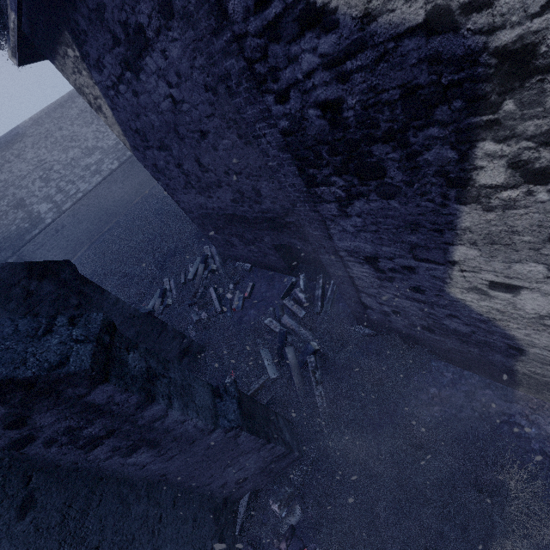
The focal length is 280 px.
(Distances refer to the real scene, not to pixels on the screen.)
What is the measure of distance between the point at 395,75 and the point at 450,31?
355mm

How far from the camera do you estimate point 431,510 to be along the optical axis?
135 inches

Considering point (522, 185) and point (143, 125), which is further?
point (143, 125)

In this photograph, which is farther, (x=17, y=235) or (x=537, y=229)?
(x=17, y=235)

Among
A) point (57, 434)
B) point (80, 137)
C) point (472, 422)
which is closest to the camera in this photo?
point (57, 434)

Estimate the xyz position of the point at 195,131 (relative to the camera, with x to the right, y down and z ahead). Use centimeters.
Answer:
(-142, -257, 491)

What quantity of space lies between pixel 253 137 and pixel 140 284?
10.7 meters

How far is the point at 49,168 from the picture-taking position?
22.7m

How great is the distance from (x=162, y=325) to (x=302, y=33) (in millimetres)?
5862

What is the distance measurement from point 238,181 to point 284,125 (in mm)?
2874

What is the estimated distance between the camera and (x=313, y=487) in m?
4.43

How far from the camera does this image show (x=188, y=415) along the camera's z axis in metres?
2.90

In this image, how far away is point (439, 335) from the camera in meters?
4.08

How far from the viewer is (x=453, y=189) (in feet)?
7.20

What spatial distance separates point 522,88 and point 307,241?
438cm

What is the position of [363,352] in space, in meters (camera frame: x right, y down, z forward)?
(1.72, 1.50, 5.31)

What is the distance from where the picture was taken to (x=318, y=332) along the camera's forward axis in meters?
6.00

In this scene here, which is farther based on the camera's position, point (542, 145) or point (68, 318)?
point (68, 318)

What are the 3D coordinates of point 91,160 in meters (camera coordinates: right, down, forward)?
(-15.59, -9.75, 23.36)

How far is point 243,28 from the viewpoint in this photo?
2197mm

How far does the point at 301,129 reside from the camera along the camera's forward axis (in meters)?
2.63

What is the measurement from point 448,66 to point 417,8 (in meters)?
0.36

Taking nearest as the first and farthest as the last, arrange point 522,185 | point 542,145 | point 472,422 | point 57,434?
1. point 542,145
2. point 522,185
3. point 57,434
4. point 472,422
